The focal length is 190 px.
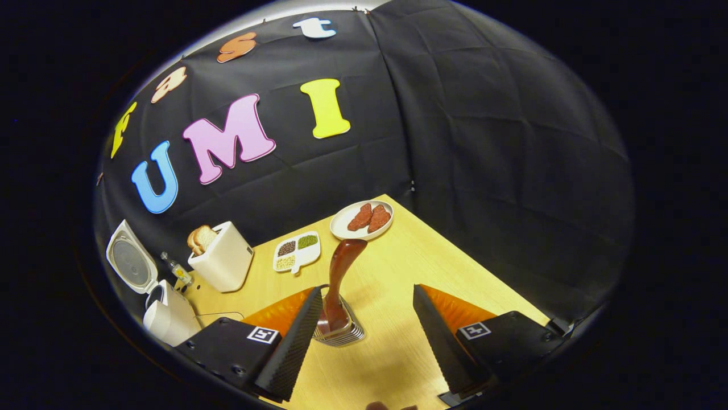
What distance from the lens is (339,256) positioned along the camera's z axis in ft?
0.617

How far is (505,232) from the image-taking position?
595 mm

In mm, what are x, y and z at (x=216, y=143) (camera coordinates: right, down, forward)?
(-572, -286, 484)

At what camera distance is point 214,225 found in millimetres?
583

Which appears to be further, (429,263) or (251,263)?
(251,263)

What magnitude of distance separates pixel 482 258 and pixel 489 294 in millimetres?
629

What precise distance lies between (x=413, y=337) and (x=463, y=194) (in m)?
0.687

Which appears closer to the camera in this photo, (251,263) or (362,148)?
(251,263)

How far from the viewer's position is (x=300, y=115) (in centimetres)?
59.4

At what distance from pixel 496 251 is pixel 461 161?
49.1 cm

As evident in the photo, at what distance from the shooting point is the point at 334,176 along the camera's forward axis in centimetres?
74.8

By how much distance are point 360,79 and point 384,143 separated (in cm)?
37.6

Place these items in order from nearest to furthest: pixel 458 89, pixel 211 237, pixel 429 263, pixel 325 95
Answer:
pixel 429 263 → pixel 211 237 → pixel 458 89 → pixel 325 95

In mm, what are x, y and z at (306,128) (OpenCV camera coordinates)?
(-225, -358, 626)

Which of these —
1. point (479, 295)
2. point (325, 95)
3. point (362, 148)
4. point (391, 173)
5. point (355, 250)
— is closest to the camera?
point (355, 250)

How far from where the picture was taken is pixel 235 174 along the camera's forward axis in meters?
0.567

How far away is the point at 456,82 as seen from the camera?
18.60 inches

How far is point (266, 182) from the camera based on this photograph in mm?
635

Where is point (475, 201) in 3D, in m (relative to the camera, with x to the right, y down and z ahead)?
(0.474, -0.035, 0.679)

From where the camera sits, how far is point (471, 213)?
71.4 cm

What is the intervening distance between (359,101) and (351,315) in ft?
2.729

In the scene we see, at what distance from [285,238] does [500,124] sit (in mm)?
907

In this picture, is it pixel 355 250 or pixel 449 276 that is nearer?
pixel 355 250
